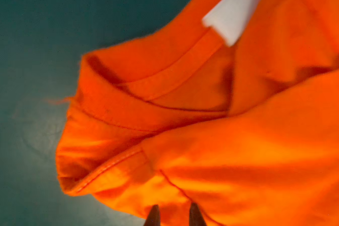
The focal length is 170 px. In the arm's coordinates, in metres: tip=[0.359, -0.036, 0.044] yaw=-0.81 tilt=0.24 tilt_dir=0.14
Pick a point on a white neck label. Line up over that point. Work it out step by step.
White neck label: pixel (231, 13)
Spot straight below the gripper: (170, 176)
Error right in the picture: about 0.034 m
Error up in the picture: about 0.093 m
Picture right, in the arm's axes = (cos(yaw), sin(yaw)) = (cos(-0.81), sin(-0.81)) = (0.689, -0.724)
Picture up, in the arm's axes = (-sin(yaw), cos(yaw)) = (0.724, 0.689)
Move = error right * picture right + error up * picture up = 0.034 * (0.689, -0.724) + 0.093 * (0.724, 0.689) = (0.091, 0.039) m
Target = tip + move = (0.359, -0.036) + (0.091, 0.039) = (0.450, 0.003) m
Length of the move = sqrt(0.091^2 + 0.039^2) = 0.099 m
Lined up before moving (within 0.02 m)? 0.099 >= 0.02, so no
